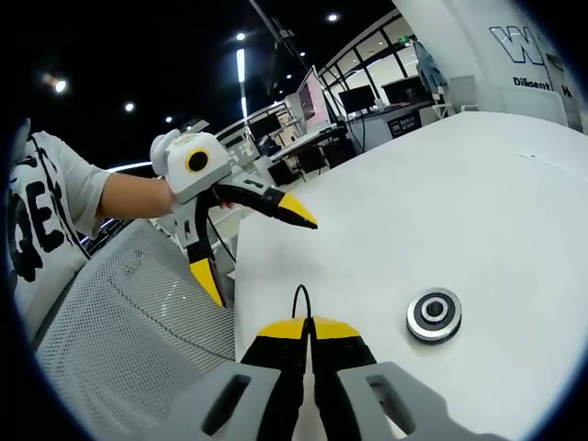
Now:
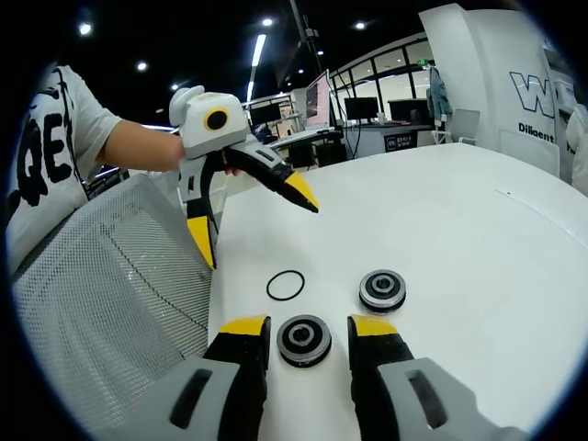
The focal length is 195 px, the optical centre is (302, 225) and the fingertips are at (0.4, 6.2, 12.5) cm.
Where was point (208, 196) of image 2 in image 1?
[206, 235]
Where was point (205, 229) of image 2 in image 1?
[208, 271]
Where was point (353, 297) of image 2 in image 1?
[397, 323]
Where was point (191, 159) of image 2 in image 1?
[182, 203]
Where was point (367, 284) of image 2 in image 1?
[415, 311]
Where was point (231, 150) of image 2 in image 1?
[219, 185]
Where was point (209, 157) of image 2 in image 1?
[199, 198]
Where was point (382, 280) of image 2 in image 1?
[433, 304]
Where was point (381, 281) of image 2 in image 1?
[432, 306]
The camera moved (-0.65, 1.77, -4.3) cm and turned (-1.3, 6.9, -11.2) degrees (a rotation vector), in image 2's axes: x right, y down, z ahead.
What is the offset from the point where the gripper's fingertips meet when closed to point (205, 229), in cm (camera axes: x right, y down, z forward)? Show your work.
Match in image 1: (208, 271)
Lens distortion: too large to triangulate
Depth ≈ 15.7 cm
Right of the camera ≈ -8.6 cm
Down from the camera ≈ 0.3 cm
From the fingertips = (right, down, depth) - fingertips = (-8.6, 0.3, 15.7) - (0.4, 6.2, 12.5) = (-9.0, -5.9, 3.2) cm
Between the fingers? no
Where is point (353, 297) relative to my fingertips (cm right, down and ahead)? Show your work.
Match in image 1: (397, 323)
Lens distortion: too large to triangulate
Depth ≈ 17.2 cm
Right of the camera ≈ 4.8 cm
Down from the camera ≈ 6.8 cm
From the fingertips = (right, down, depth) - fingertips = (4.8, 6.8, 17.2) - (0.4, 6.2, 12.5) = (4.4, 0.6, 4.7) cm
Between the fingers? no
